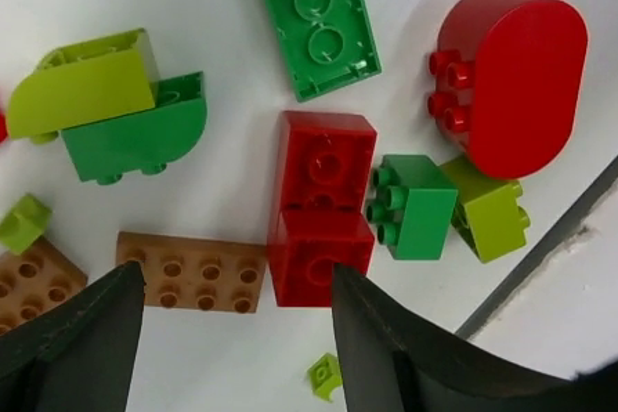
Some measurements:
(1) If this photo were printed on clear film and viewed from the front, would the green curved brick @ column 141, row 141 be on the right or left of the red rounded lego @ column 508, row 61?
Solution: Left
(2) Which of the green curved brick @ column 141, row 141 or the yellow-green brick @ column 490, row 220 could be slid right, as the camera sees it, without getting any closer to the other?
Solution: The yellow-green brick
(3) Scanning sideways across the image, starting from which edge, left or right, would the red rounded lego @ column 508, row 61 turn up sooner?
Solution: Right
